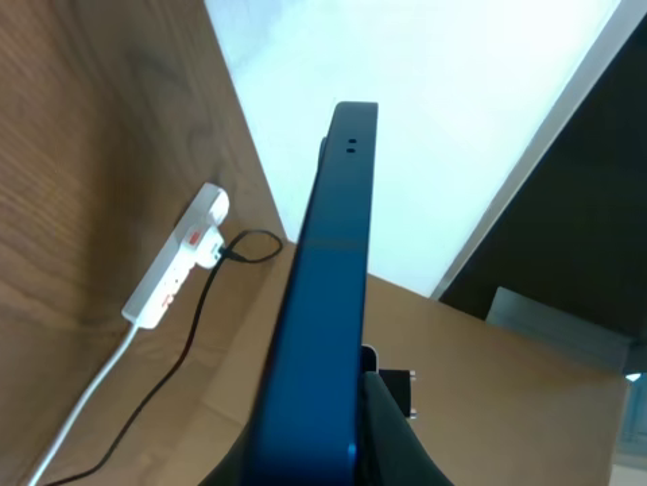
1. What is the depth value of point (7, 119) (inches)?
~12.0 inches
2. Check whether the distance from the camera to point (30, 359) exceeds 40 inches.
no
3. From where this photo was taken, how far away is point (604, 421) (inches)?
~32.2 inches
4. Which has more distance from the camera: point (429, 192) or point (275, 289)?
point (275, 289)
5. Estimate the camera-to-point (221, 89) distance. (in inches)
~21.2 inches
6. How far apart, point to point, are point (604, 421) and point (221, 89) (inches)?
~34.6 inches
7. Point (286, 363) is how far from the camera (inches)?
~2.7 inches
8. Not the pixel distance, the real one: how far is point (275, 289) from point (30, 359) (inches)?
~24.3 inches
